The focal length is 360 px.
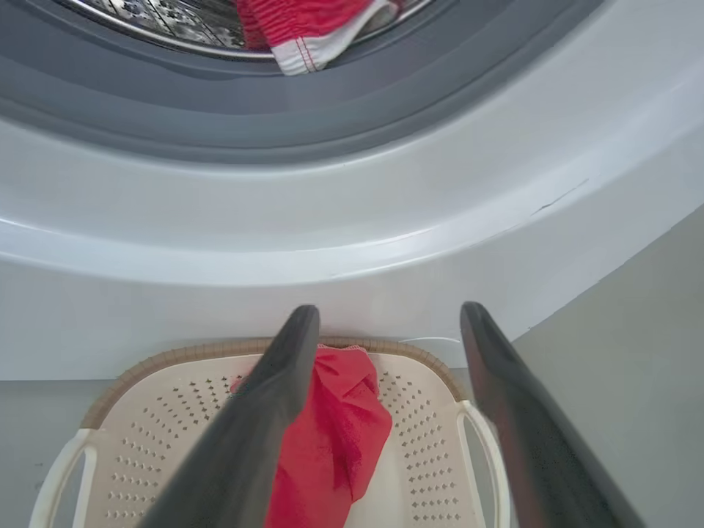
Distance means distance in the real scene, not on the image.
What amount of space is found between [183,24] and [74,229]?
126 millimetres

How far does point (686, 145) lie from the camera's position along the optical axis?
0.162 meters

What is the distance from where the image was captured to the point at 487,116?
0.556ft

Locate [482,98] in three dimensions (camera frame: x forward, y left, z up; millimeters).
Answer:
(163, -60, 76)

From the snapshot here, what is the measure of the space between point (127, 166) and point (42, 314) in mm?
153

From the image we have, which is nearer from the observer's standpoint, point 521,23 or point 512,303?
point 521,23

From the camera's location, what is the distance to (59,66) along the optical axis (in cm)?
15.5

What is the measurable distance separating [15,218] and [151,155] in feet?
0.297

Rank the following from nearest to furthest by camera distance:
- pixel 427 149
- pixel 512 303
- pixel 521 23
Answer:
pixel 521 23 → pixel 427 149 → pixel 512 303

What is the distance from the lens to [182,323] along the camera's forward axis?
28.2 centimetres

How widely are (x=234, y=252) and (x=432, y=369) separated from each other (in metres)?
0.176

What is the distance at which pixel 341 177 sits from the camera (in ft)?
0.649

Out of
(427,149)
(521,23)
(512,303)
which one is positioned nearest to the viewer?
(521,23)

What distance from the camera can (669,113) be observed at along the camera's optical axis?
0.149 meters

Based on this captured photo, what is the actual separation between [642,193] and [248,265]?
0.794ft

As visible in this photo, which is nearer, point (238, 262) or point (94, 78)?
point (94, 78)

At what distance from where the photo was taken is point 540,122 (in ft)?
0.558

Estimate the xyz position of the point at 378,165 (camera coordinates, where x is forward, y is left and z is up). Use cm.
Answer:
(19.2, -1.5, 5.2)

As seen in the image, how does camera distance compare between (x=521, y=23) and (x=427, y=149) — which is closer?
(x=521, y=23)

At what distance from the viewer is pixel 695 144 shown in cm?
16.2

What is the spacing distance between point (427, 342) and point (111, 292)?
0.857ft

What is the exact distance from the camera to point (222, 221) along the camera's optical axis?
0.717 ft

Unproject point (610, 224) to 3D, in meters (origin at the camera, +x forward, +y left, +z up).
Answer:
(0.215, -0.168, 0.026)
